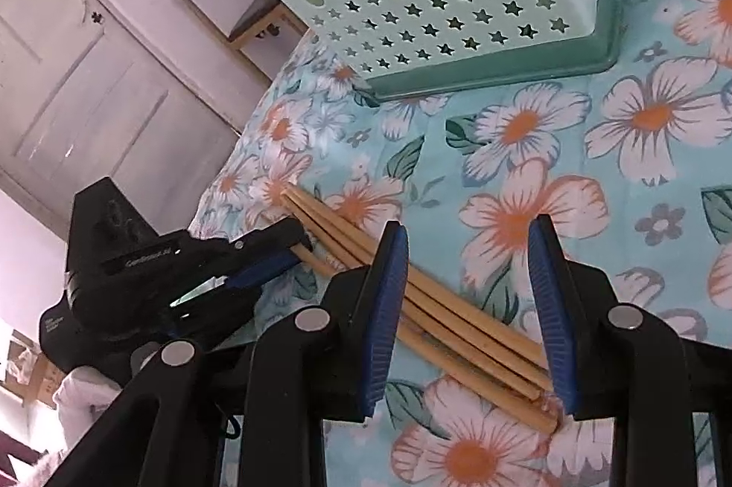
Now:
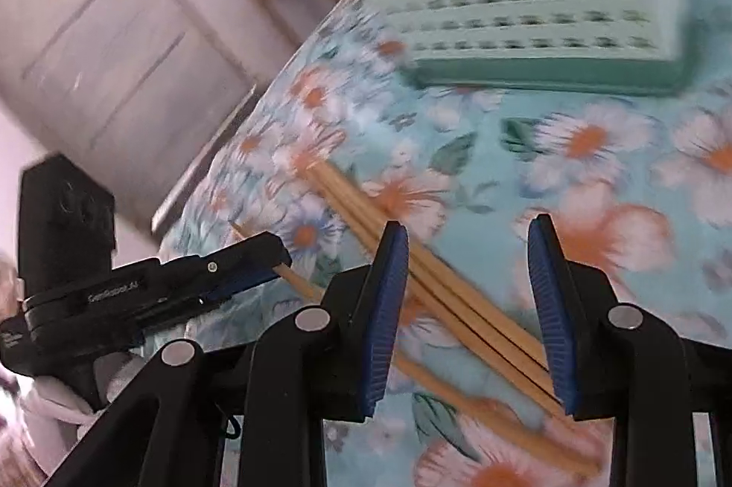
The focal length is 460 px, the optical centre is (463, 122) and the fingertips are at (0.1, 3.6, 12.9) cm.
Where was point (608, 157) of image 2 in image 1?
[542, 137]
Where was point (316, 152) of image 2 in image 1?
[286, 179]
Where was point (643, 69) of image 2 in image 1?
[565, 49]
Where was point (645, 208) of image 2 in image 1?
[579, 178]
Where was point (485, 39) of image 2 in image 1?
[418, 49]
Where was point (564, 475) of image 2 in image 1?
[527, 445]
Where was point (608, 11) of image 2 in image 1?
[520, 0]
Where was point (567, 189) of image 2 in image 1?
[506, 173]
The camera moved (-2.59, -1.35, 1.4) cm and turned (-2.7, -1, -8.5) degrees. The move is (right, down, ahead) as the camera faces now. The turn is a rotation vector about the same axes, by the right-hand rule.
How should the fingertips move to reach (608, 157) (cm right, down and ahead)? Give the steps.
In image 1: (542, 137)
Lens distortion: too large to triangulate
Depth ≈ 20.5 cm
Right of the camera ≈ 6.7 cm
Down from the camera ≈ 1.7 cm
From the fingertips = (right, down, depth) - fingertips = (6.7, 1.7, 20.5) - (0.1, 3.6, 12.9) = (6.6, -1.9, 7.6) cm
Between the fingers? no
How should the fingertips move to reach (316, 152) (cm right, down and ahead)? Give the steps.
In image 1: (286, 179)
Lens distortion: too large to triangulate
Depth ≈ 31.4 cm
Right of the camera ≈ -10.5 cm
Down from the camera ≈ 2.1 cm
From the fingertips = (right, down, depth) - fingertips = (-10.5, 2.1, 31.4) - (0.1, 3.6, 12.9) = (-10.6, -1.5, 18.5) cm
Between the fingers? no
